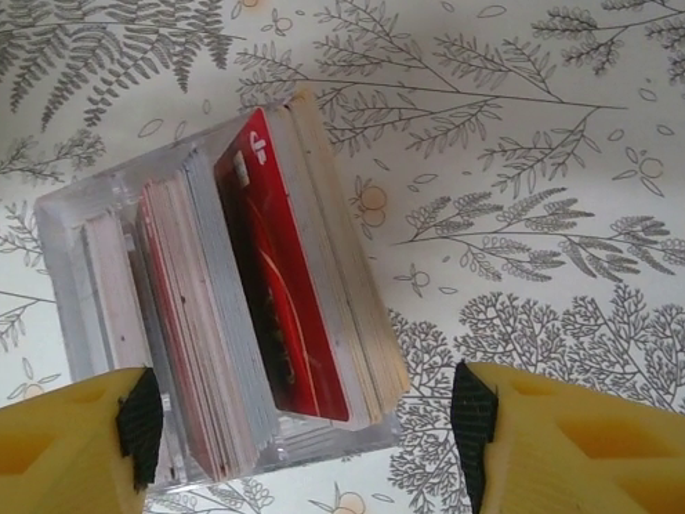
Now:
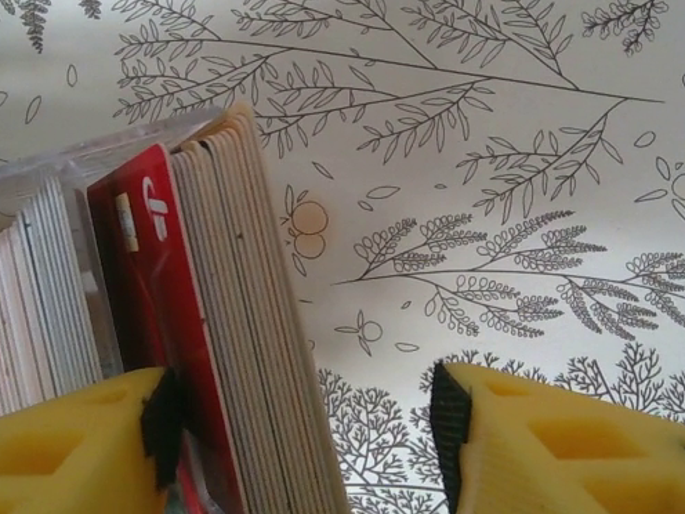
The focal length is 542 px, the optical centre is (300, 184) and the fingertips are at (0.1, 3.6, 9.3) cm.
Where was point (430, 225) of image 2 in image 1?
[460, 201]
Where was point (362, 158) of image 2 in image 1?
[409, 155]
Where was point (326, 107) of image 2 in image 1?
[382, 121]
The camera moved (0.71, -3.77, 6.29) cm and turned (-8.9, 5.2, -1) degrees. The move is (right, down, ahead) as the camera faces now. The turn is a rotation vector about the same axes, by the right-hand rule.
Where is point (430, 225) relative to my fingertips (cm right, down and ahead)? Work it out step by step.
In image 1: (460, 201)
Lens distortion: small
With the camera's turn undone = (460, 201) rotated by (8.9, -5.2, 1) degrees = (409, 119)
Shift in y = 119 - 225 = -106 px
Pixels from centre = 119 - 184 = -65 px
Depth = (focal length * move down - pixels from centre * move ahead) / shift = (542 * (-3.77) - (-65) * 6.29) / (-106) = (-2043.34 - (-408.85)) / (-106) = -1634.49 / (-106) = 15.4 cm
Right of the camera = (x - centre x) * depth / focal length = (430 - 300) * 15.4 / 542 = 3.7 cm
Down from the camera = (y - centre y) * depth / focal length = (225 - 184) * 15.4 / 542 = 1.2 cm
From the fingertips = (right, down, depth) - fingertips = (3.7, 1.2, 15.4) - (0.1, 3.6, 9.3) = (3.6, -2.4, 6.1) cm
Between the fingers? no
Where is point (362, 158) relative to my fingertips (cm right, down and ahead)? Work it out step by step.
In image 1: (409, 155)
Lens distortion: small
With the camera's turn undone = (409, 155) rotated by (8.9, -5.2, 1) degrees = (361, 72)
Shift in y = 72 - 158 = -86 px
Pixels from centre = 72 - 184 = -112 px
Depth = (focal length * move down - pixels from centre * move ahead) / shift = (542 * (-3.77) - (-112) * 6.29) / (-86) = (-2043.34 - (-704.48)) / (-86) = -1338.86 / (-86) = 15.6 cm
Right of the camera = (x - centre x) * depth / focal length = (362 - 300) * 15.6 / 542 = 1.8 cm
Down from the camera = (y - centre y) * depth / focal length = (158 - 184) * 15.6 / 542 = -0.7 cm
From the fingertips = (right, down, depth) - fingertips = (1.8, -0.7, 15.6) - (0.1, 3.6, 9.3) = (1.7, -4.3, 6.3) cm
Between the fingers? no
